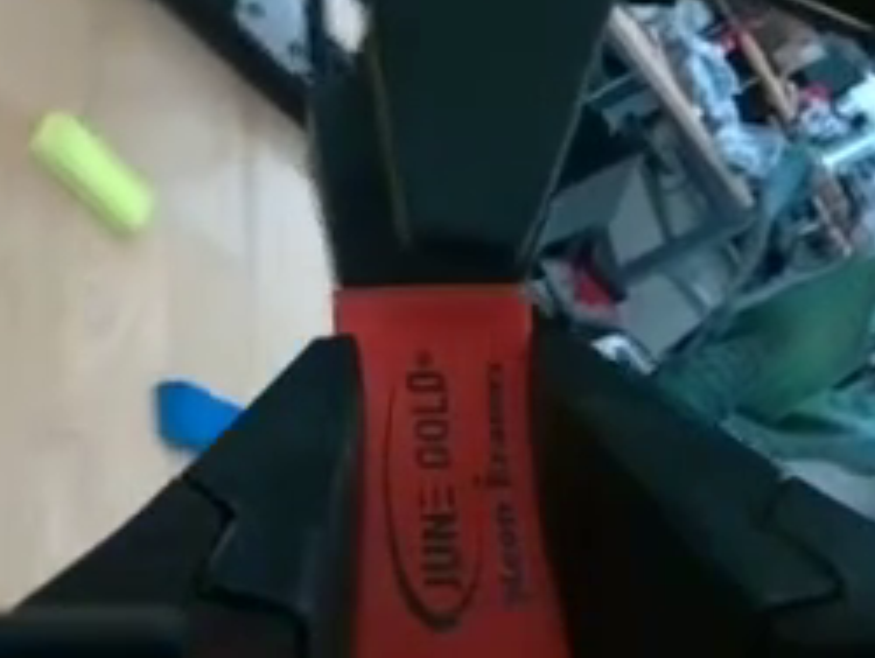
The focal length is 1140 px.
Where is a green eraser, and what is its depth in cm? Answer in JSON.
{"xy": [68, 148], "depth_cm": 38.3}
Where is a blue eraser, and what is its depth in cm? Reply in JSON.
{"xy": [194, 411], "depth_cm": 36.9}
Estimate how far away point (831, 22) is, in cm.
19.6
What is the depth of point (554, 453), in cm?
9.0
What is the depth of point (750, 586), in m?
0.060
